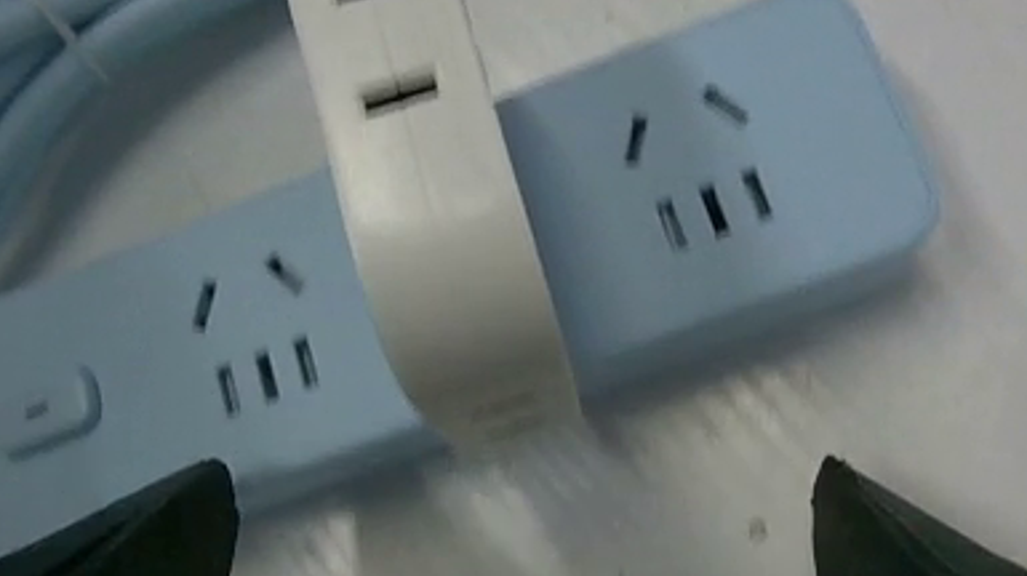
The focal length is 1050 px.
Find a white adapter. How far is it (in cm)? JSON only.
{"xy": [430, 236], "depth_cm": 9.5}
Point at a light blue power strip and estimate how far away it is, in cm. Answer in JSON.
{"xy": [748, 217], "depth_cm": 14.7}
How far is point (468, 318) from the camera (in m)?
0.098
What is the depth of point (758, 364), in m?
0.171
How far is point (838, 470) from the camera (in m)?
0.140
